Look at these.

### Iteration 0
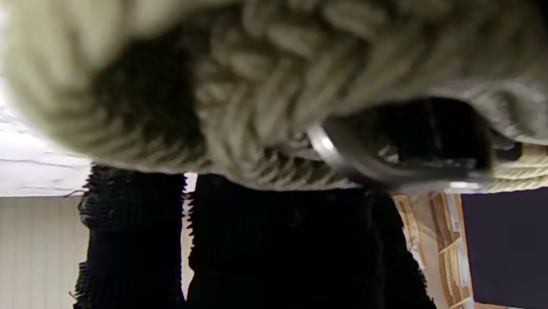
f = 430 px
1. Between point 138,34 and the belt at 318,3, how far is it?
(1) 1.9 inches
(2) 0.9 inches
(2) 0.9 inches
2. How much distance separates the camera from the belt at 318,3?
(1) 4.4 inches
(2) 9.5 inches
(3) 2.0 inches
(3) 2.0 inches

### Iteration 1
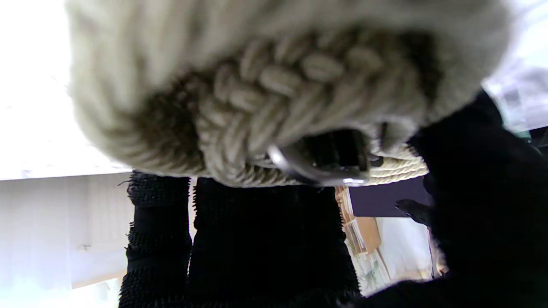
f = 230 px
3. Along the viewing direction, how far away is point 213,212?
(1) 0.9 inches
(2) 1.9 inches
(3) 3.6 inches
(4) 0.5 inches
(3) 3.6 inches
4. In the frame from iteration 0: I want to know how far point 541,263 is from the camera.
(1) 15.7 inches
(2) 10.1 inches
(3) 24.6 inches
(1) 15.7 inches
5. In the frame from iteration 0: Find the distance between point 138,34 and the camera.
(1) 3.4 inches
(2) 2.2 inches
(2) 2.2 inches
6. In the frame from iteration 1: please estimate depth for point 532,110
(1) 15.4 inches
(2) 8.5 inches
(1) 15.4 inches
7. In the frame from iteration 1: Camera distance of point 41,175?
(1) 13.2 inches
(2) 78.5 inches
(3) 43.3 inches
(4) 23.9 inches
(1) 13.2 inches
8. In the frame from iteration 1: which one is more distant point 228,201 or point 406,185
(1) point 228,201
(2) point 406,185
(2) point 406,185
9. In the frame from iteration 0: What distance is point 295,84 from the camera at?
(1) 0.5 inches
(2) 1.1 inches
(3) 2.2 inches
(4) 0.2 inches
(3) 2.2 inches
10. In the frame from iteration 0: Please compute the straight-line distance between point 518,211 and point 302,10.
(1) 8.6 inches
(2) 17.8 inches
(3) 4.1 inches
(2) 17.8 inches
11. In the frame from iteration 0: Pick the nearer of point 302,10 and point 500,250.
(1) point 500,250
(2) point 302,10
(2) point 302,10
